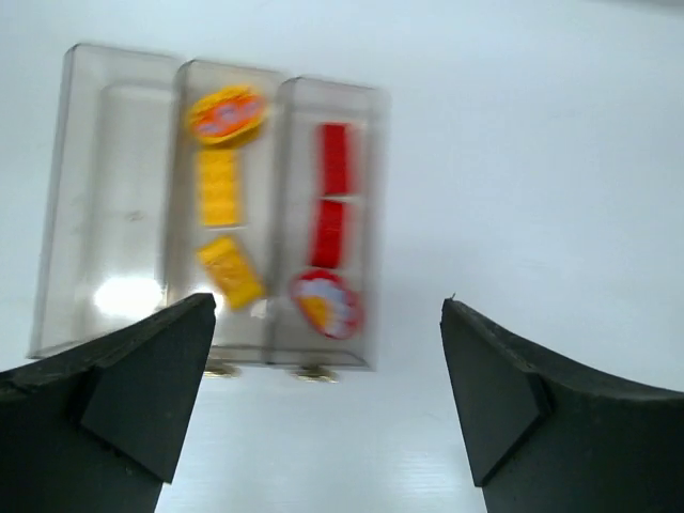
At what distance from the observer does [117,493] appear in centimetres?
8.9

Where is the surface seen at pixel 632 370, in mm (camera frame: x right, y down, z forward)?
(306, 116, 437)

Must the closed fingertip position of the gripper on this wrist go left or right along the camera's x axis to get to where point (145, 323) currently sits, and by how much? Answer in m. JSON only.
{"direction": "left", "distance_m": 0.046}

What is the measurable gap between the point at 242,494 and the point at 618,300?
1.370 ft

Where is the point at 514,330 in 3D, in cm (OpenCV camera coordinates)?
(17.1, 7.0, 41.5)

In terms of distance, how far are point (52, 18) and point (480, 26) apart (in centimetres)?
39.6

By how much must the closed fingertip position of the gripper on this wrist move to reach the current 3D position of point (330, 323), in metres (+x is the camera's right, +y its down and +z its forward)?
(-0.003, 0.035, 0.197)

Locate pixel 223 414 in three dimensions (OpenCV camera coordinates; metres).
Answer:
(-0.102, 0.132, 0.359)

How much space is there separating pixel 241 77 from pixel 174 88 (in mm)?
58

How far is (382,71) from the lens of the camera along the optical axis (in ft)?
1.325

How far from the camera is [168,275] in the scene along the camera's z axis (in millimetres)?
356

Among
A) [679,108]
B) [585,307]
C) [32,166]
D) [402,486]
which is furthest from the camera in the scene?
[679,108]

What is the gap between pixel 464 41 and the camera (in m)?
0.423

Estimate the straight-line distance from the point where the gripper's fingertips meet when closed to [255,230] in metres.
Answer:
0.237

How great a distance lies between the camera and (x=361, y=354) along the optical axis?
38.4 centimetres

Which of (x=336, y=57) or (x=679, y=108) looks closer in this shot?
(x=336, y=57)

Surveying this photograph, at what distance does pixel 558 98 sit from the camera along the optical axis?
0.440 metres

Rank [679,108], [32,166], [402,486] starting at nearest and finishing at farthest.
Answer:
[32,166], [402,486], [679,108]

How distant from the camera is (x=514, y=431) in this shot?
0.279ft

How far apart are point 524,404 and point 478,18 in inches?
17.95

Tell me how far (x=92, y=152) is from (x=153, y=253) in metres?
0.099

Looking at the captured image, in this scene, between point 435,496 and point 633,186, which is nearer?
point 435,496

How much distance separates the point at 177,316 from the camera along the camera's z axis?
0.120 metres

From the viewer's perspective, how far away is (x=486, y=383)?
0.102m

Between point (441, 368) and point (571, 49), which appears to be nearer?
point (441, 368)

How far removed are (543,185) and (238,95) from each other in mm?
310

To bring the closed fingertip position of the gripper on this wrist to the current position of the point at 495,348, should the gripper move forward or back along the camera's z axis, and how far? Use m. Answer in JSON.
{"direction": "back", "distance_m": 0.054}
